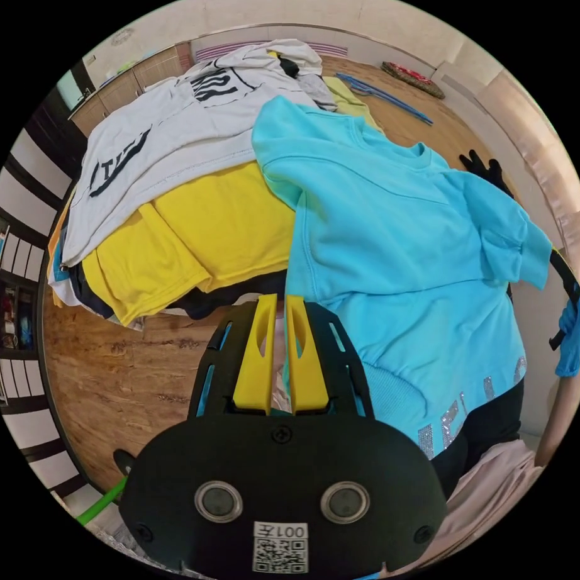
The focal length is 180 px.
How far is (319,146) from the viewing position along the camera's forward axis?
5.51 inches

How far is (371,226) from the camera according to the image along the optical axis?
5.71 inches

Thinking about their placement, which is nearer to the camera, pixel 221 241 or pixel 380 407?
pixel 380 407

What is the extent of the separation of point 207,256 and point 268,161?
0.11 metres

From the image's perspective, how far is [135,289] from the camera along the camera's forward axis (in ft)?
0.60

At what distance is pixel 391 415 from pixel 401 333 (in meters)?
0.07

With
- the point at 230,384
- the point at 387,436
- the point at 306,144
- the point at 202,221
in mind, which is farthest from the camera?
the point at 202,221

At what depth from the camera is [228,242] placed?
177 mm

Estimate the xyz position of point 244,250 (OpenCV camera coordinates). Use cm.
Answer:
(-4.8, -4.2, 18.3)

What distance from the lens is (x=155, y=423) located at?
0.58 meters

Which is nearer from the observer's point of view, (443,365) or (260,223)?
(443,365)

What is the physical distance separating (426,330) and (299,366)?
14.2 centimetres

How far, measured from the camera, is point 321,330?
0.302 feet

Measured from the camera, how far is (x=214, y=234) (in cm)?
17.2

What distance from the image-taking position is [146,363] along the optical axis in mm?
650

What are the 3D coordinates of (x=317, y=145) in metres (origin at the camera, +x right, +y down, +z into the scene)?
(0.027, -0.141, 0.139)

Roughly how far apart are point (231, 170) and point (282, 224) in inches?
3.64

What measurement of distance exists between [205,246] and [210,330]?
61.6 cm

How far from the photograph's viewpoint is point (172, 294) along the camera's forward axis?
17.7cm

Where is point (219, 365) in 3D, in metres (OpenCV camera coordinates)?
(-0.031, 0.034, 0.071)

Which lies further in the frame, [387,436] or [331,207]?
[331,207]

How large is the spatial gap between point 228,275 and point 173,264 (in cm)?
6.2

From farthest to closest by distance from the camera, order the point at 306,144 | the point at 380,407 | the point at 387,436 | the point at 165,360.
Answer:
the point at 165,360 > the point at 306,144 > the point at 380,407 > the point at 387,436
